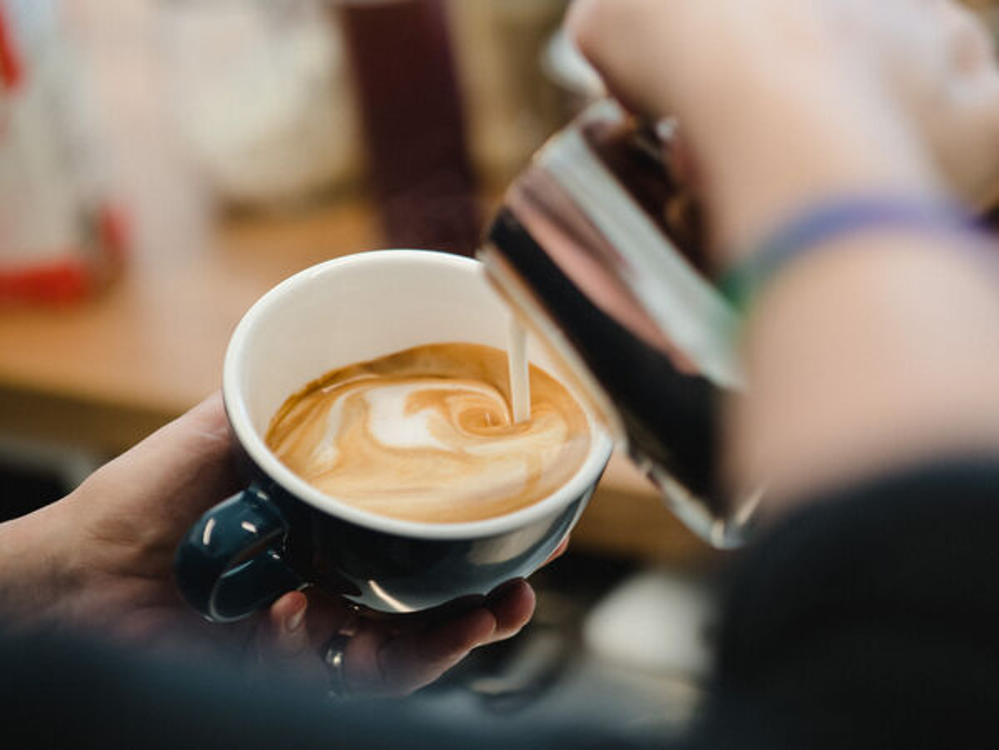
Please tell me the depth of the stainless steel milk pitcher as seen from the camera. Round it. 16 in
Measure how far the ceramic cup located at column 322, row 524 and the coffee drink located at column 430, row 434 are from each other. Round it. 3 in
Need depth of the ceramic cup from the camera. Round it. 16 in
